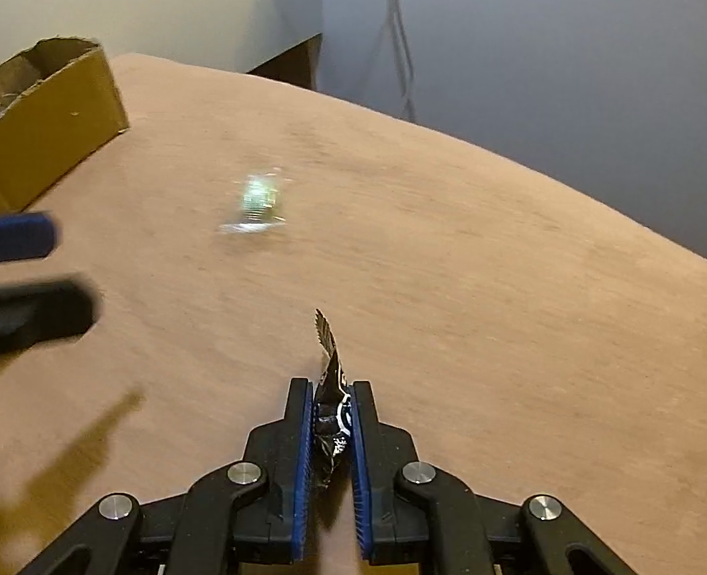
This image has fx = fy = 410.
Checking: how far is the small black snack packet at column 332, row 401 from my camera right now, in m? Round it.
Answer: Around 0.11 metres
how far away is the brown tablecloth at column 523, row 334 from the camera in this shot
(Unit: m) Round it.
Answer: Around 0.14 metres
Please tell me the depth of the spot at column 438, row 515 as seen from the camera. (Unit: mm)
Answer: Around 66 millimetres
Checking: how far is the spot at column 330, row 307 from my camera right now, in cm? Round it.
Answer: Around 15 centimetres
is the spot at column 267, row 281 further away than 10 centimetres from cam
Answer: Yes
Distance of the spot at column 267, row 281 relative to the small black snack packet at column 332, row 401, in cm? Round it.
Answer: Around 6 centimetres
